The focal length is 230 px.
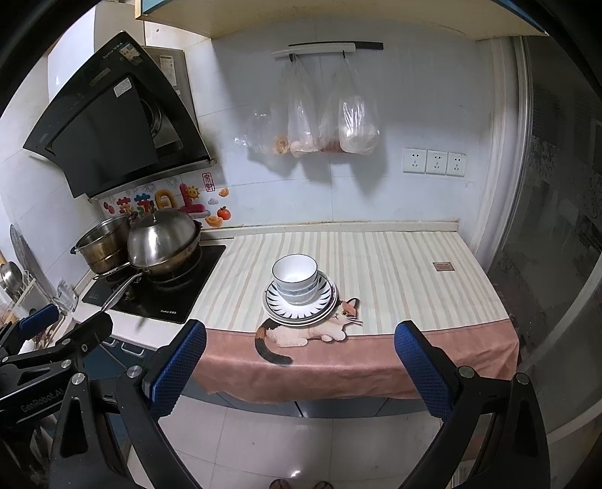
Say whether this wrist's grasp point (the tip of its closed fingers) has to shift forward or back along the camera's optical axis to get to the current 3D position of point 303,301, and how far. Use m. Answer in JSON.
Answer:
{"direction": "forward", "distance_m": 0.449}

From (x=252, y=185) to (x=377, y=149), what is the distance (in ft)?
1.52

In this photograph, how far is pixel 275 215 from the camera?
0.90 meters

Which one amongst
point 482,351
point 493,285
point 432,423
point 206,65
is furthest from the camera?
point 432,423

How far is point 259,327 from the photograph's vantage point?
1.925 ft

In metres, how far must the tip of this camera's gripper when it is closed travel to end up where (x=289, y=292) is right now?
0.43

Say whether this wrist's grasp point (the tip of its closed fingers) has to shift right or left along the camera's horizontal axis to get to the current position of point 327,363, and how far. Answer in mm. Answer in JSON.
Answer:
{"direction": "right", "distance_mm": 65}

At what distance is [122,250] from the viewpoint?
76.1cm

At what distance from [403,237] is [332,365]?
0.57 metres

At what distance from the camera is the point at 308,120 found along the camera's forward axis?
1.889 ft

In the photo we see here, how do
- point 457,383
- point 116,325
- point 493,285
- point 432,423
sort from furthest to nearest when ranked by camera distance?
1. point 432,423
2. point 493,285
3. point 116,325
4. point 457,383

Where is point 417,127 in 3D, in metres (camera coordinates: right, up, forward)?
(0.391, 0.419, 0.608)

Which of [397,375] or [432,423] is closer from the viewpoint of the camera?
[397,375]

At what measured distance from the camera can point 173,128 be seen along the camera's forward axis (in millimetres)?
595

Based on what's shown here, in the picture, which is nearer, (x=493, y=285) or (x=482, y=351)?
(x=482, y=351)

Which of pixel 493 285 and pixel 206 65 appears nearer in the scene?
pixel 206 65

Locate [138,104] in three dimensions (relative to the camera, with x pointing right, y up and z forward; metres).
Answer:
(-0.437, 0.410, 0.419)

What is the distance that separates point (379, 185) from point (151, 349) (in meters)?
0.92

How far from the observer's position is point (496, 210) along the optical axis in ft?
1.91

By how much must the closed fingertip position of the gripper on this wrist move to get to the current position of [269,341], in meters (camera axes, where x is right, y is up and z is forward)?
(-0.073, -0.178, 0.417)

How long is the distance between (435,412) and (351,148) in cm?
62.2

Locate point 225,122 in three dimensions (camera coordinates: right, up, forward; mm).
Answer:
(-250, 450, 671)

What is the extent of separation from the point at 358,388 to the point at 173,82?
40.31 inches

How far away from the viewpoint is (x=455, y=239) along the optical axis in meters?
0.77

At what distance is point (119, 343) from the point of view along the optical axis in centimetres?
62.9

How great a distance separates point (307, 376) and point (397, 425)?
804 millimetres

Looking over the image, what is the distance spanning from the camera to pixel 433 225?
0.82 m
